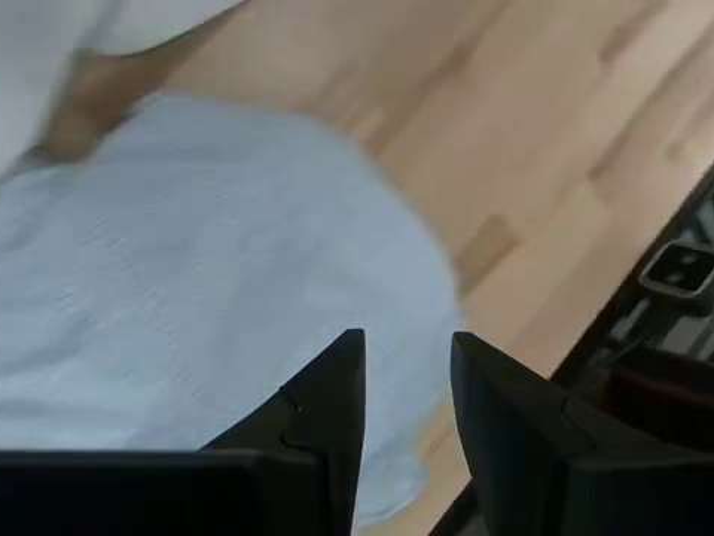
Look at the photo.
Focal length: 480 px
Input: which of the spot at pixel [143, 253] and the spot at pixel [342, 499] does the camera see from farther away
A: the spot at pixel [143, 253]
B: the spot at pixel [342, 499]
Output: A
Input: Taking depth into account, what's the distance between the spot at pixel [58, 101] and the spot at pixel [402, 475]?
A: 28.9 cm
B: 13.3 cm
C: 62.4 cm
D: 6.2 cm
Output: A
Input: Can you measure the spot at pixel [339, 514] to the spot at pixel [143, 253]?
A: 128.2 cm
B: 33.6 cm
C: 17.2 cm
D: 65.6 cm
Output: C
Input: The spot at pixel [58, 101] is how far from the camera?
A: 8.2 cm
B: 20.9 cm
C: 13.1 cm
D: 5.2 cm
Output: B
